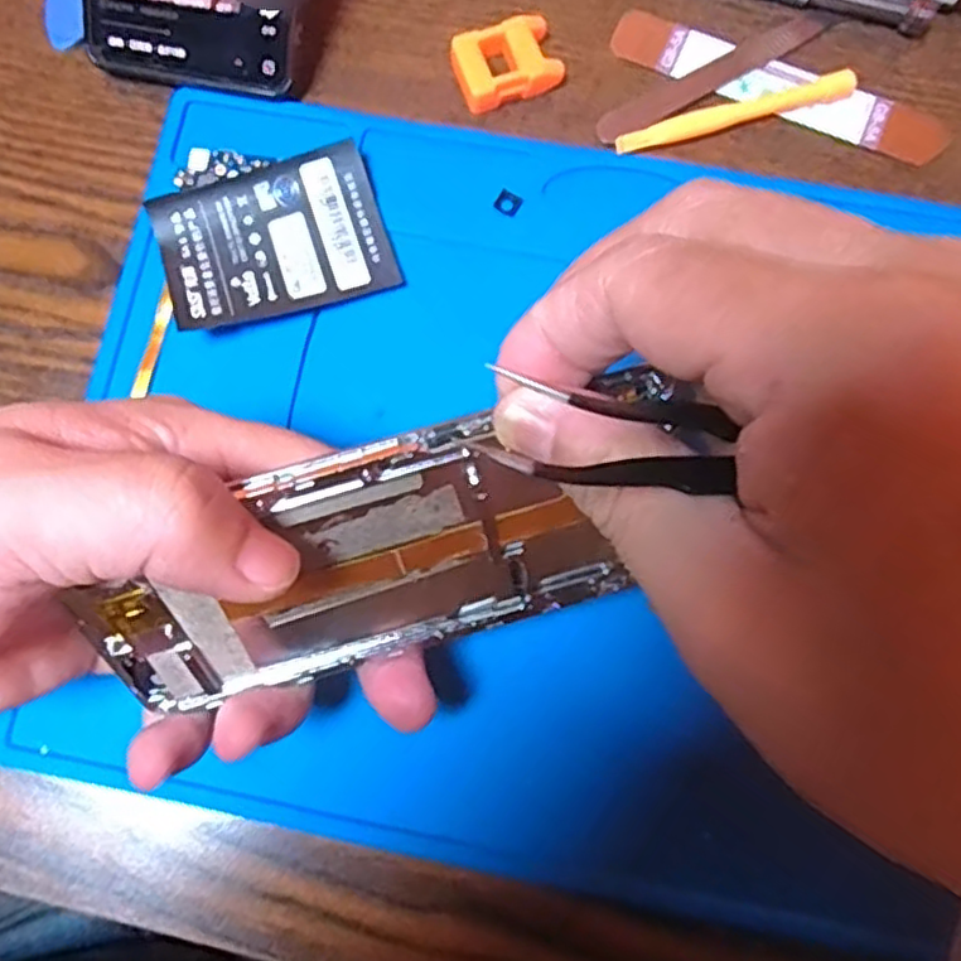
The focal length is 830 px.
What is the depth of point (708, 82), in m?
0.29
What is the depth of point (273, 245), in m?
0.27
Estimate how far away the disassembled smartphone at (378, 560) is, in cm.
19.3
